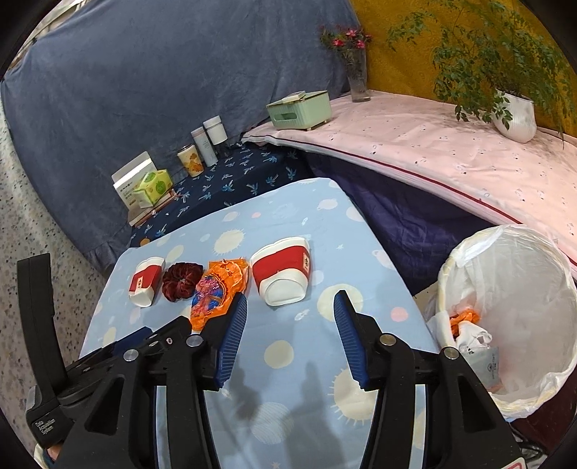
1. please estimate depth for the wrapper at column 216, row 289
30.9 centimetres
2. What's the distance between the flower vase at column 357, row 78 and the pink-covered ledge at column 433, row 152?
76.6 centimetres
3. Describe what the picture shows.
Black gripper fingers reach over a light blue patterned table holding a few small items, with a lined bin to the right and cloth-covered ledges, boxes and plants behind.
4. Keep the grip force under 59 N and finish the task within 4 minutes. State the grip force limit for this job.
The grip force must stay under 59 N.
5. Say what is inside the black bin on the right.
The bin on the right is white, not black, and it holds some rubbish, including something orange.
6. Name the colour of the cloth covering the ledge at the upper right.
Pale pink
7. Which is nearer to the camera, would you say: the spot at column 414, row 318 or the pink-covered ledge at column 433, row 152?
the spot at column 414, row 318
8. What is the depth value of the green box at column 299, row 108?
59.0 centimetres
